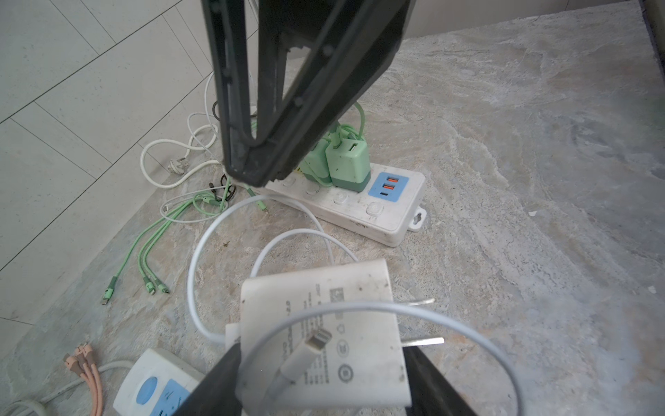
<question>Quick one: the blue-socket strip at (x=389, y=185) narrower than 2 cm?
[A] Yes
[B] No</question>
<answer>[B] No</answer>
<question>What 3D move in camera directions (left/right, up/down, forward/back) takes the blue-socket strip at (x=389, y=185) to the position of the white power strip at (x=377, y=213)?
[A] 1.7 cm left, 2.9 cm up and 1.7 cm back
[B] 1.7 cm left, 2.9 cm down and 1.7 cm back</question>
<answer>[B] 1.7 cm left, 2.9 cm down and 1.7 cm back</answer>
